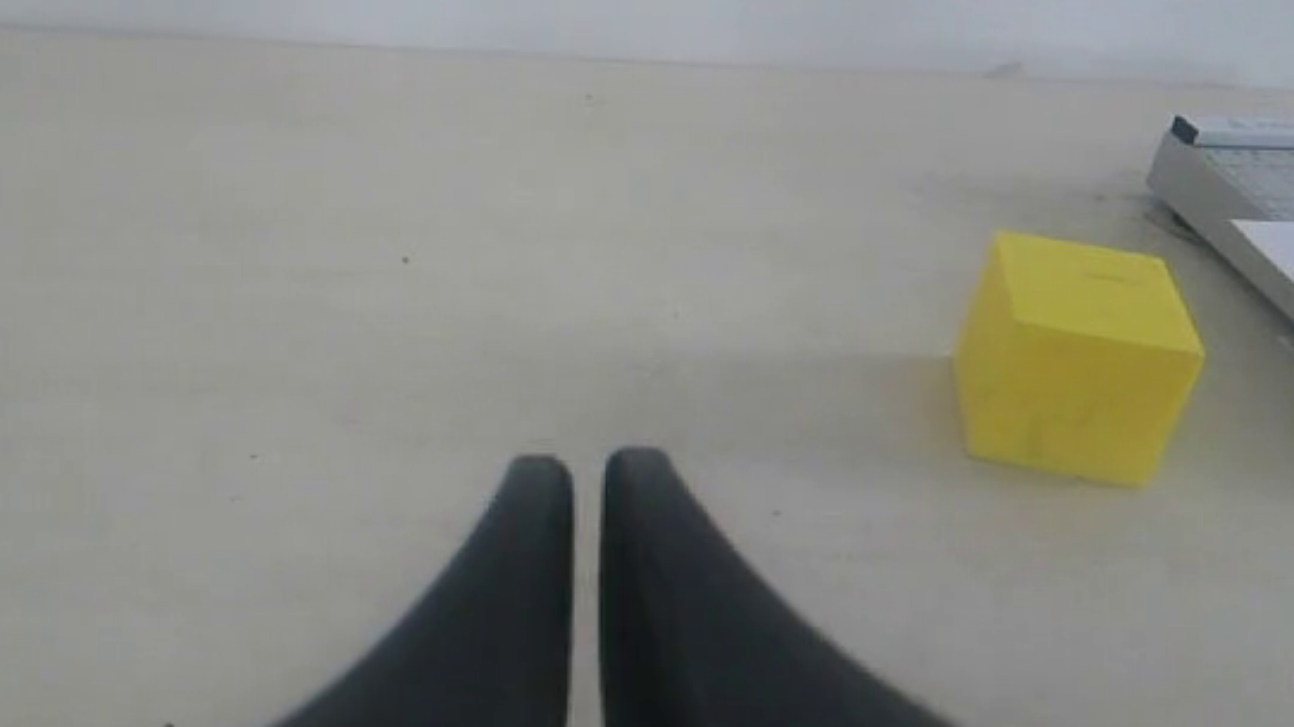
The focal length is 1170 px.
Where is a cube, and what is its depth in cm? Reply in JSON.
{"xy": [1075, 358], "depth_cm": 38.9}
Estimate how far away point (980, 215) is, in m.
0.581
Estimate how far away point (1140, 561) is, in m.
0.387
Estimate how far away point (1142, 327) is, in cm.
39.1
